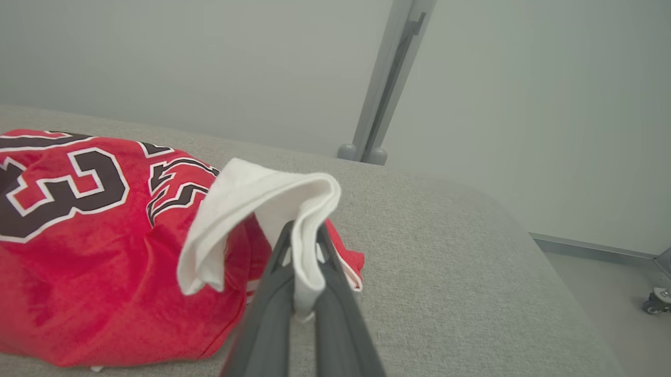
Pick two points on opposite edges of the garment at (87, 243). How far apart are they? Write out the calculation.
Physical size ≈ 13.4 cm
Endpoints: (66, 366), (106, 138)
Apparent size = √((106 - 66)² + (366 - 138)²) = 231 px
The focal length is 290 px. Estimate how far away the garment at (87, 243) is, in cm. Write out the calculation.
Depth = focal length × physical size / apparent size = 290 × 13.4 / 231 = 16.8 cm
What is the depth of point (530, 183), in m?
0.656
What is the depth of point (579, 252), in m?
0.798
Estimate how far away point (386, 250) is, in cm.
24.3
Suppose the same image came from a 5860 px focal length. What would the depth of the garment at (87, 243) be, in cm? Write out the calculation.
Depth = focal length × physical size / apparent size = 5860 × 13.4 / 231 = 339.9 cm
